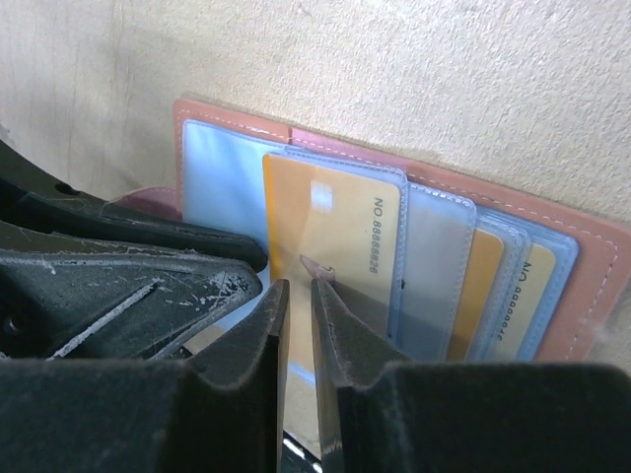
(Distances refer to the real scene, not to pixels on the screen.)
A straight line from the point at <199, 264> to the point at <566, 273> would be 10.5 centimeters long.
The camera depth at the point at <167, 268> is 13.7 centimeters.
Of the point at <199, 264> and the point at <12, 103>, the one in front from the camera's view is the point at <199, 264>.
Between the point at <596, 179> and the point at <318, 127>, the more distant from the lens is the point at <318, 127>.
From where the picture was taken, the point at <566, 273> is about 10.4 centimeters away.
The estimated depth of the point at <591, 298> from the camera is 10.5 centimeters.
